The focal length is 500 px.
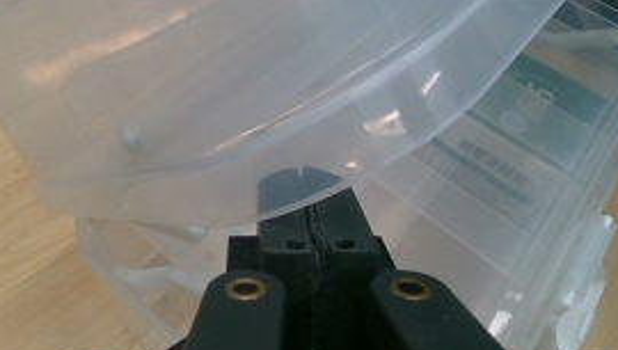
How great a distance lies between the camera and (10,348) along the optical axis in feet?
0.849

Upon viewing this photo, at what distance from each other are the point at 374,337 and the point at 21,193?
31.5cm

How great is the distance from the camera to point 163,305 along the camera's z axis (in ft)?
0.972

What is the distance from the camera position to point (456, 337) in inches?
2.52

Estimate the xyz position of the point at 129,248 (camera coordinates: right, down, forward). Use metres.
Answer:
(-0.117, 0.047, 0.310)

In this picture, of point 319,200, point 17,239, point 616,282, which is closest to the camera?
point 319,200

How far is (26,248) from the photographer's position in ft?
0.961

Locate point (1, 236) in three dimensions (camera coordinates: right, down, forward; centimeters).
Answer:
(-19.6, 3.9, 29.3)

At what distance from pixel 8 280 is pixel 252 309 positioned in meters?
0.277

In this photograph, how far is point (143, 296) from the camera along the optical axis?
296 mm

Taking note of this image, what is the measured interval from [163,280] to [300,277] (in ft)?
0.791

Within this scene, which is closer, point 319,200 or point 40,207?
point 319,200

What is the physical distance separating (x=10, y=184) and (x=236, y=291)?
308 millimetres

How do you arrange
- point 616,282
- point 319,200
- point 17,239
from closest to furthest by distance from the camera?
1. point 319,200
2. point 17,239
3. point 616,282

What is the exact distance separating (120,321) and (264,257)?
0.773ft

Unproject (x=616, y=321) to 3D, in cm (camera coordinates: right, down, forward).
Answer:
(19.7, 9.5, 34.5)

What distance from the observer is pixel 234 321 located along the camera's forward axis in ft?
0.216

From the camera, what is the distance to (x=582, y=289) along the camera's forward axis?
28.3 cm

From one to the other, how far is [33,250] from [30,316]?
0.044 meters

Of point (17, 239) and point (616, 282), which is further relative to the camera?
point (616, 282)

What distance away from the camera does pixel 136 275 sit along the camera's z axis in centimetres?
30.1

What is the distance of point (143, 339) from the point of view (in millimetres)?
277
